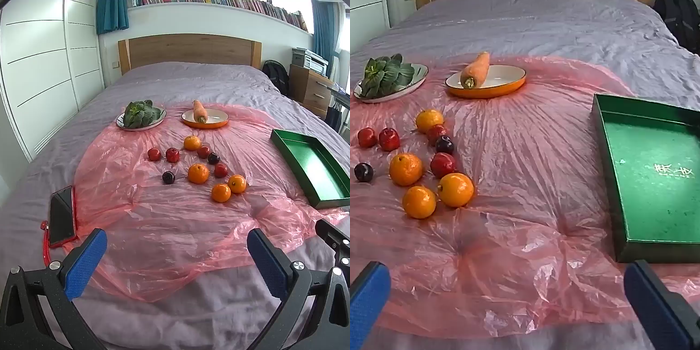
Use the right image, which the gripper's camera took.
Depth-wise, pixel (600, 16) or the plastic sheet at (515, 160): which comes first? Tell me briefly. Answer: That would be the plastic sheet at (515, 160).
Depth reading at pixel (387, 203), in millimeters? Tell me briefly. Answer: I'd say 308 mm.
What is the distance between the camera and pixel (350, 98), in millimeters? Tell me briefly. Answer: Around 532 mm.
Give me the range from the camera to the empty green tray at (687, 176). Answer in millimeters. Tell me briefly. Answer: It's 342 mm away.
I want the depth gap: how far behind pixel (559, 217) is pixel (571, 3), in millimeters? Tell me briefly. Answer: Pixel (571, 3) is farther by 950 mm.
